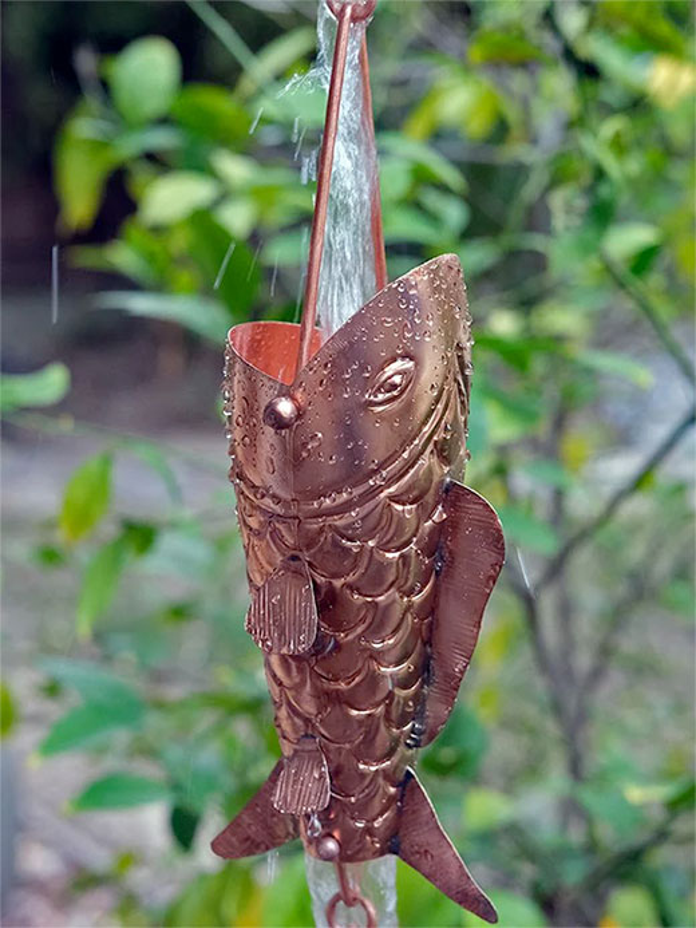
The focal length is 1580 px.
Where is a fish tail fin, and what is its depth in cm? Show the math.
Pixel: (437, 852)
Endpoints: (406, 774), (491, 923)
Span in the image = √((491 − 406)² + (923 − 774)²) = 172 px
Actual span ≈ 4.6 cm
Distance = focal length × actual span / span in the image = 1580 × 4.6 / 172 = 42.3 cm
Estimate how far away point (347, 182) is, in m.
0.43
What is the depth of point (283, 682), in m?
0.42
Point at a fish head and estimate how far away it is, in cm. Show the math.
Pixel: (384, 386)
Endpoints: (312, 498), (459, 265)
Span in the image = √((459 − 312)² + (498 − 265)²) = 275 px
Actual span ≈ 6.7 cm
Distance = focal length × actual span / span in the image = 1580 × 6.7 / 275 = 38.5 cm
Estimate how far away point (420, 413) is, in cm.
38.6
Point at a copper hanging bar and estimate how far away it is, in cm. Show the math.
Pixel: (376, 193)
Endpoints: (363, 38), (382, 287)
Span in the image = √((382 − 363)² + (287 − 38)²) = 250 px
Actual span ≈ 6.7 cm
Distance = focal length × actual span / span in the image = 1580 × 6.7 / 250 = 42.3 cm
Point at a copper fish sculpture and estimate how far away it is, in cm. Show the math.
Pixel: (363, 565)
Endpoints: (358, 860), (379, 292)
Span in the image = √((379 − 358)² + (860 − 292)²) = 568 px
Actual span ≈ 14.4 cm
Distance = focal length × actual span / span in the image = 1580 × 14.4 / 568 = 40.1 cm
